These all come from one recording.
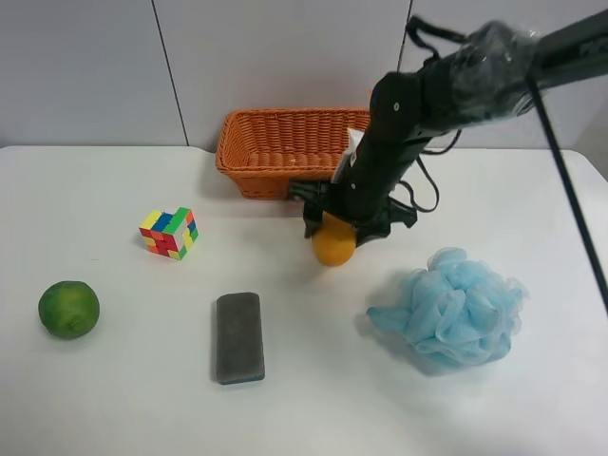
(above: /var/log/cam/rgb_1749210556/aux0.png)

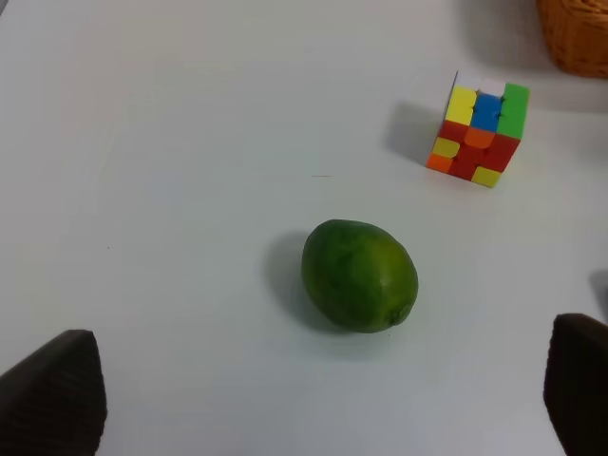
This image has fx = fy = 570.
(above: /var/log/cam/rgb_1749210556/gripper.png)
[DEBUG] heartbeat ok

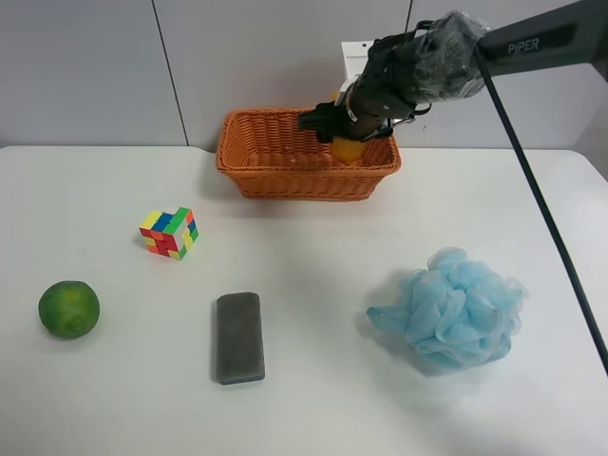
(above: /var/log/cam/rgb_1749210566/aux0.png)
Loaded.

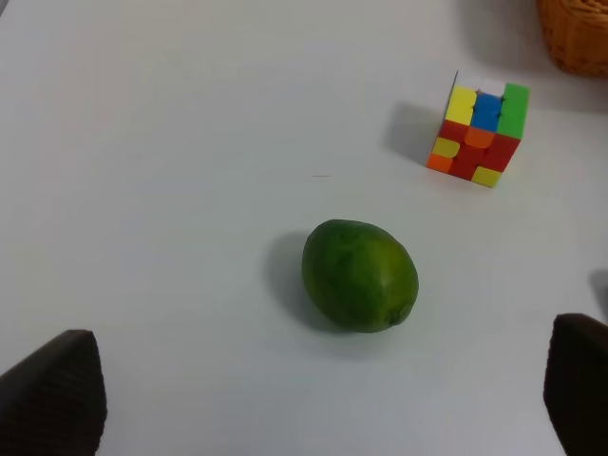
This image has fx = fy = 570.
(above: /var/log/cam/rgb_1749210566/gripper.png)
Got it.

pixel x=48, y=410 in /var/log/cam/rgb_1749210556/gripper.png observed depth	9.9 centimeters.
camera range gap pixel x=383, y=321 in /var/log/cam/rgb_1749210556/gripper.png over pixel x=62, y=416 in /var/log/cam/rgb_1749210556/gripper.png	13.0 centimeters.
